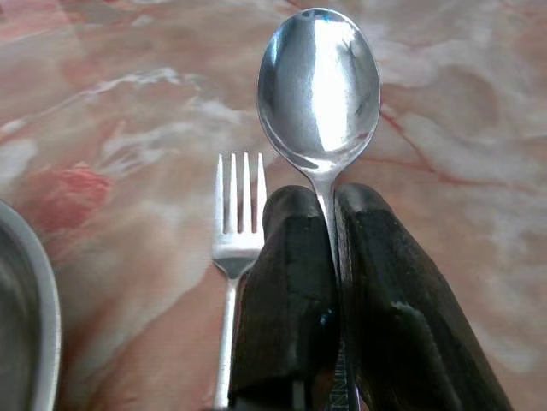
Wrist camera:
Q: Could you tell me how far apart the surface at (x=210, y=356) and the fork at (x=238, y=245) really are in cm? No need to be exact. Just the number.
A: 4
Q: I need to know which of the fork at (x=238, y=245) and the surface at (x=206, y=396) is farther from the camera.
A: fork at (x=238, y=245)
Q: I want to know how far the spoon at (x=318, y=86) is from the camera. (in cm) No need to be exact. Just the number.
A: 11
